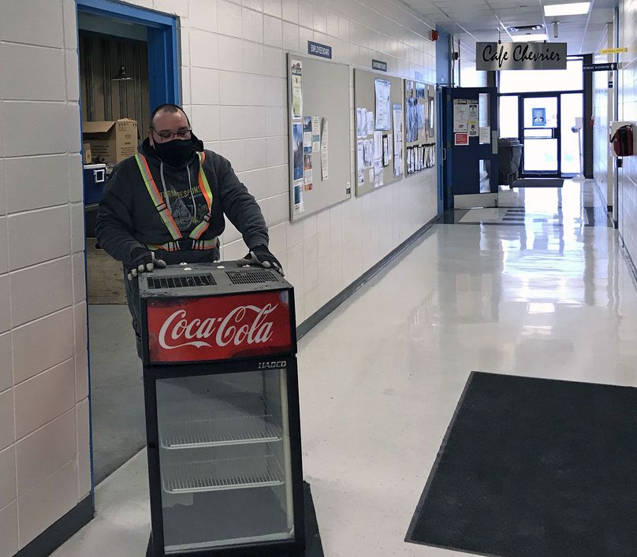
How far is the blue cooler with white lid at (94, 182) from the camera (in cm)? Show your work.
Endpoints: (95, 164), (95, 204)
True size ≈ 33.3 cm
Apparent size = 204 - 164 = 40 px
Focal length ≈ 800 px
Depth = focal length · true size / apparent size = 800 · 33.3 / 40 = 666.0 cm
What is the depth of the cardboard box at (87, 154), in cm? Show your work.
Endpoints: (86, 142), (87, 164)
True size ≈ 20.5 cm
Apparent size = √((87 - 86)² + (164 - 142)²) = 22 px
Depth = focal length · true size / apparent size = 800 · 20.5 / 22 = 745.5 cm
